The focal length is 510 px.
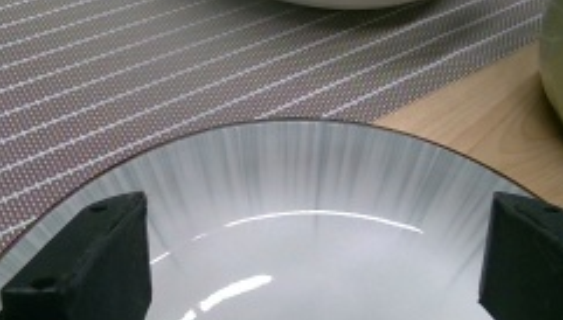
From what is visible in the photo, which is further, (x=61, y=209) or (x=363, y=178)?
(x=363, y=178)

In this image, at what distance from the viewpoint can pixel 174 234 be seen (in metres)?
0.151

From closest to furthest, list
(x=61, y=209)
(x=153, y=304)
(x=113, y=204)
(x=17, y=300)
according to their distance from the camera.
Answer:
(x=17, y=300), (x=113, y=204), (x=61, y=209), (x=153, y=304)

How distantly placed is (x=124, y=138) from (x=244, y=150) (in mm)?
63

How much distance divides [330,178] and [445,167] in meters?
0.035

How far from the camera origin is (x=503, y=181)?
149mm

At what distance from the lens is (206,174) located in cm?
15.1

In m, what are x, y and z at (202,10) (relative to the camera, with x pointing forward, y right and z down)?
(0.245, -0.038, -0.070)

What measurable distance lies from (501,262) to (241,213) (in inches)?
3.30

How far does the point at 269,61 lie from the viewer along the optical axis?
9.00 inches

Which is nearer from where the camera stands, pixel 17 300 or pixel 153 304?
pixel 17 300

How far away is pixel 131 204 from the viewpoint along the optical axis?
9.3cm

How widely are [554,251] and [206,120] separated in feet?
0.484

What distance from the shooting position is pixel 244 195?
0.157 meters

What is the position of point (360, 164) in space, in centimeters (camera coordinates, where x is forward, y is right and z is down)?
(15.9, 2.5, 0.2)

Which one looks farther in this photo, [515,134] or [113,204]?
[515,134]

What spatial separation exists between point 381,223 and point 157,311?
7.5 centimetres

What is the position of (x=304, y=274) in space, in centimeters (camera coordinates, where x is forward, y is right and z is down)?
(16.0, 0.7, 3.7)

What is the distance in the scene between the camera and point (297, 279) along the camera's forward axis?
15.9 cm

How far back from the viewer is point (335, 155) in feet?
0.519

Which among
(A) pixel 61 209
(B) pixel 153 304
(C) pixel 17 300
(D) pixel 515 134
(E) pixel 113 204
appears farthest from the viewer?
(D) pixel 515 134

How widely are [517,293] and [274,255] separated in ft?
0.276

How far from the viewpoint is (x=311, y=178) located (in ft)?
0.525
